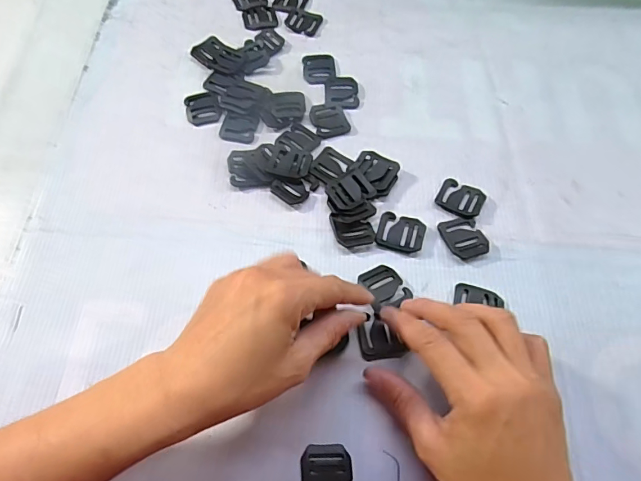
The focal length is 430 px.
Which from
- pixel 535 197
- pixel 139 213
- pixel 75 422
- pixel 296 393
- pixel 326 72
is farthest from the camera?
pixel 326 72

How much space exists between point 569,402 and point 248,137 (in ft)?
1.01

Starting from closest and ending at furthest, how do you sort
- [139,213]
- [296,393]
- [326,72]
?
[296,393], [139,213], [326,72]

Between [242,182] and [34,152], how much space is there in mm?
185

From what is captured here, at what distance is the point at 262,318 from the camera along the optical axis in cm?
22.1

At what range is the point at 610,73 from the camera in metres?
0.45

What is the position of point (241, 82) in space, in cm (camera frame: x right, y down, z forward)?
(-7.5, -14.9, 40.1)

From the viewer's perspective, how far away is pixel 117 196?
1.115 feet

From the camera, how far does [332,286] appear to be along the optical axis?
0.826ft

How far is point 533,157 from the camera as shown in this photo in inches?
15.43

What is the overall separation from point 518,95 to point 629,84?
11.0 centimetres

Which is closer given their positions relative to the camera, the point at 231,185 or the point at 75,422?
the point at 75,422

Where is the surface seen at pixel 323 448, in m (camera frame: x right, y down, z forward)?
(0.001, 0.129, 0.269)

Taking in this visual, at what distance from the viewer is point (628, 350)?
0.32m

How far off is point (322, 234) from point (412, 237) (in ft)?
0.23

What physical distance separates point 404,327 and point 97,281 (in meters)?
0.22

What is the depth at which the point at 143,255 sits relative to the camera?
318 mm

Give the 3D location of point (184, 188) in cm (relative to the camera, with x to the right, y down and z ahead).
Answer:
(-11.3, -4.3, 34.9)

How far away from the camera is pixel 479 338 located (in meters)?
0.26

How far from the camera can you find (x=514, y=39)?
454 mm

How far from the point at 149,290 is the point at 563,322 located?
0.30 metres

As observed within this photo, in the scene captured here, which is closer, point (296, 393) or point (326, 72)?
point (296, 393)

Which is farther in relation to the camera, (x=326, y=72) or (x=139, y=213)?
(x=326, y=72)
